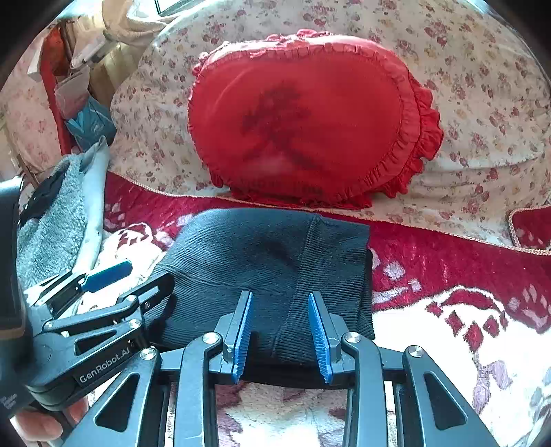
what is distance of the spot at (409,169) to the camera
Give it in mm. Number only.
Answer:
274
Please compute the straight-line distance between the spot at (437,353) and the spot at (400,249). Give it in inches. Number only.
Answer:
4.8
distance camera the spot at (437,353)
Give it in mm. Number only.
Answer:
127
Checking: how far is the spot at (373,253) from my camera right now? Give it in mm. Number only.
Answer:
217
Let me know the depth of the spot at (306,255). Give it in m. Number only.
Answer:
0.167
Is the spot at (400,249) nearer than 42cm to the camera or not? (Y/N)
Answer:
Y
